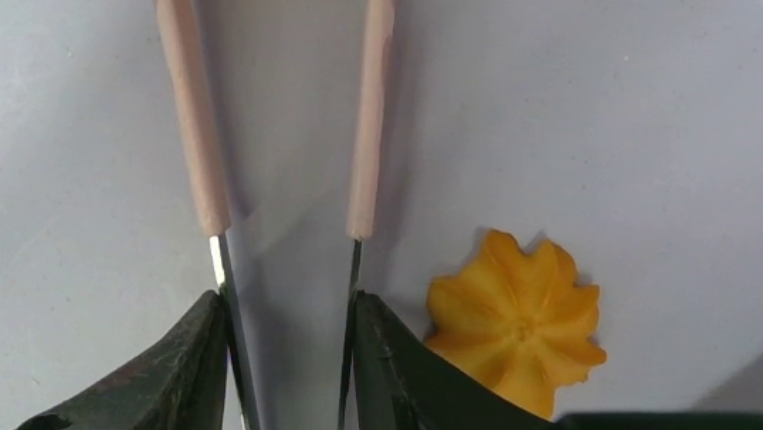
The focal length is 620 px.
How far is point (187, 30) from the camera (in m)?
0.142
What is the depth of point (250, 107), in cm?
15.0
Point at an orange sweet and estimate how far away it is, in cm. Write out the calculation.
Position in the image: (511, 308)
Endpoints: (464, 267), (581, 381)
Apparent size = √((581 − 464)² + (381 − 267)²) = 163 px
Actual size ≈ 3.8 cm
Distance = focal length × actual size ÷ apparent size = 620 × 3.8 ÷ 163 = 14.5 cm
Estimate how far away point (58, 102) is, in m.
0.155
